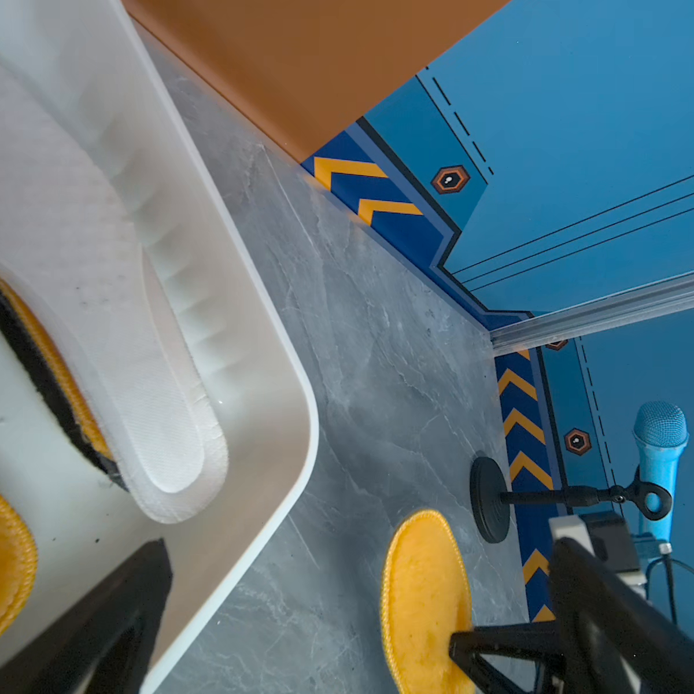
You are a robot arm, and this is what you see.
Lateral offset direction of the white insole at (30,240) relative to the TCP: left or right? left
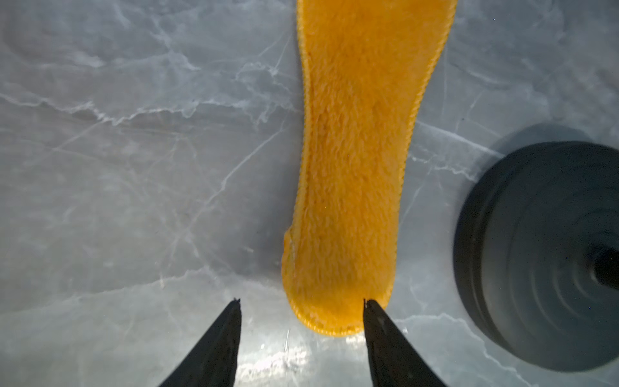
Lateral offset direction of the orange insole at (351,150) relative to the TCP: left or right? right
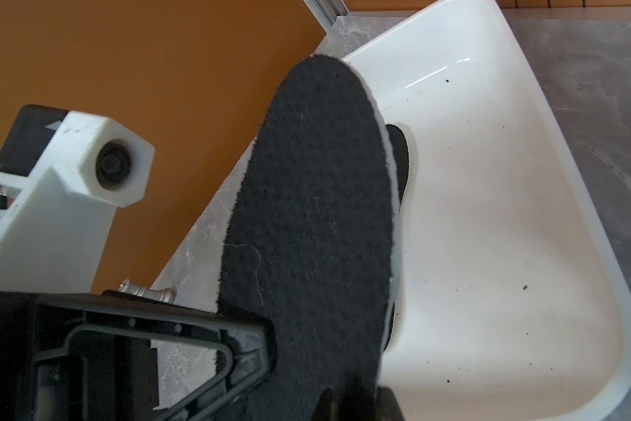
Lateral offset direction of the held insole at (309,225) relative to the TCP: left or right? left
